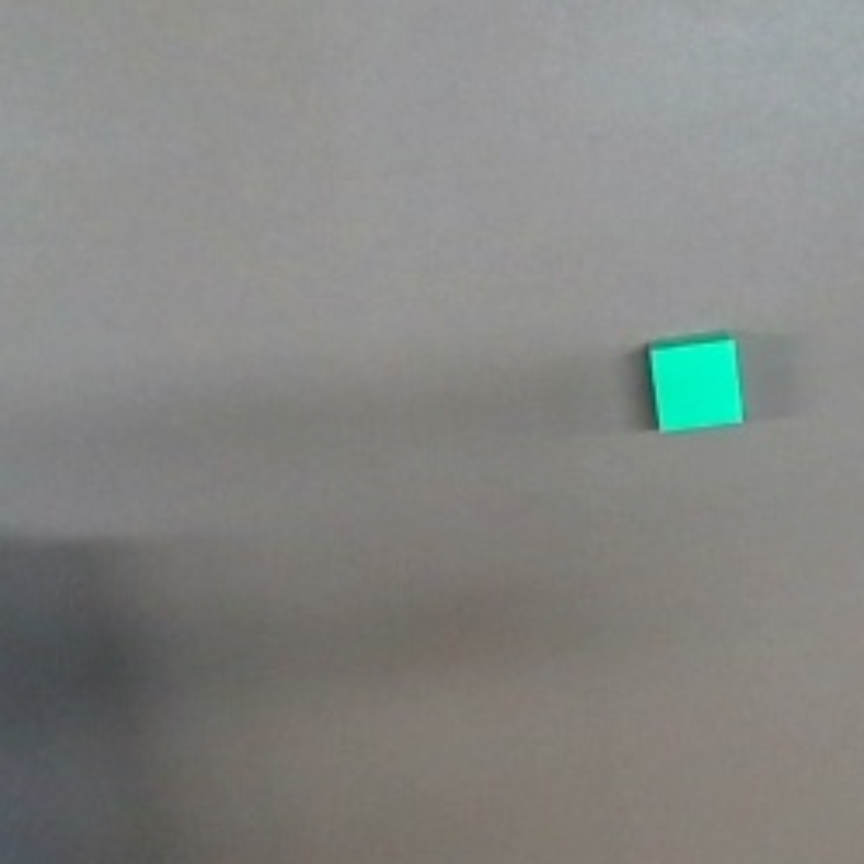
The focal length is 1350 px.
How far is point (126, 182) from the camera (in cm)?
57.5
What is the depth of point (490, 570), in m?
0.61
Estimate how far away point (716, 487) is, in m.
0.60
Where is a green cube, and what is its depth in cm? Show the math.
Location: (692, 373)
Opposite edges: (690, 337), (704, 429)
Span in pixels = sqrt((704 - 690)^2 + (429 - 337)^2) = 93 px
True span ≈ 3.9 cm
Depth = focal length * true span / span in pixels = 1350 * 3.9 / 93 = 56.6 cm
